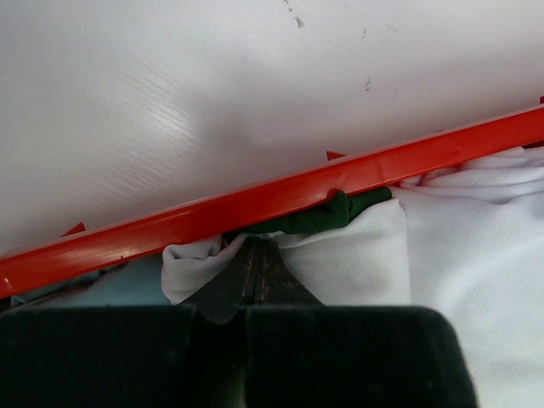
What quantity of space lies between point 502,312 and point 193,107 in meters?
0.18

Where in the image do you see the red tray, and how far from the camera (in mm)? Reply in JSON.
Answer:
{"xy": [255, 204], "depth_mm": 127}

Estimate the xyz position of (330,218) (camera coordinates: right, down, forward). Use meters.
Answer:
(0.021, 0.003, 0.126)

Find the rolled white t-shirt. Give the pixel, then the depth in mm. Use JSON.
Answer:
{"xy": [459, 255], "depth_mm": 135}

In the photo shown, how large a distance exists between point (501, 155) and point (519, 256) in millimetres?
42

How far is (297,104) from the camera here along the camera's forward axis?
7.54 inches

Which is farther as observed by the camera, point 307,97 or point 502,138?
point 307,97

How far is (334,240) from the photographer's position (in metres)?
0.13

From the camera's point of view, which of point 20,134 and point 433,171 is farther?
point 20,134

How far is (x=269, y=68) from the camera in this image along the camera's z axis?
7.26 inches

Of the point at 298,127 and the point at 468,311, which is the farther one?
the point at 298,127

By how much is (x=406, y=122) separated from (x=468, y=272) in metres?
0.10

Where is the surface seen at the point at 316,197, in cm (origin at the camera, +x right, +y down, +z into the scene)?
(1.6, -0.4, 12.9)

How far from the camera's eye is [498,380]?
150mm

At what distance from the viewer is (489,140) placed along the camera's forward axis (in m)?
0.14

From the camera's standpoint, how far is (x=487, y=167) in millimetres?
138

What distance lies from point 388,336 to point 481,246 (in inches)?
4.86

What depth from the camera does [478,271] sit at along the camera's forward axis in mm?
137

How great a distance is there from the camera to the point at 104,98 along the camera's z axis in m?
0.17
